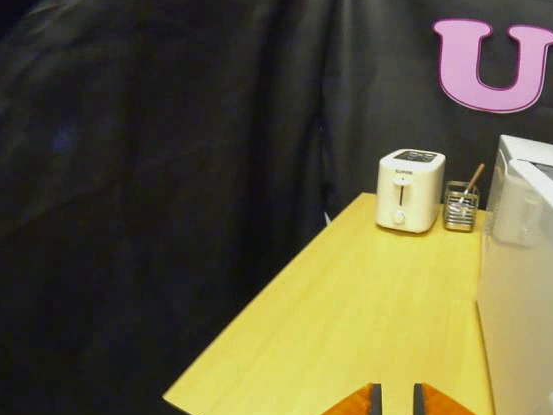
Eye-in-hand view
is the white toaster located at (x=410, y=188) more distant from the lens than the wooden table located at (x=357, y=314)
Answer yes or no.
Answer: Yes.
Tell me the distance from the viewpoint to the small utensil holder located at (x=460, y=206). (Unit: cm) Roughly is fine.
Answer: 62 centimetres.
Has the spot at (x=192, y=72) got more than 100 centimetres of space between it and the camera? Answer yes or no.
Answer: No.
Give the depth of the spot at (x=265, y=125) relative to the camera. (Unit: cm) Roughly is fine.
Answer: 75 centimetres.
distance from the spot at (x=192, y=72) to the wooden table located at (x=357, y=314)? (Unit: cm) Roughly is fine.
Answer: 55 centimetres.
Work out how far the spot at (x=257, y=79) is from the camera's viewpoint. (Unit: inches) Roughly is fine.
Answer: 26 inches.
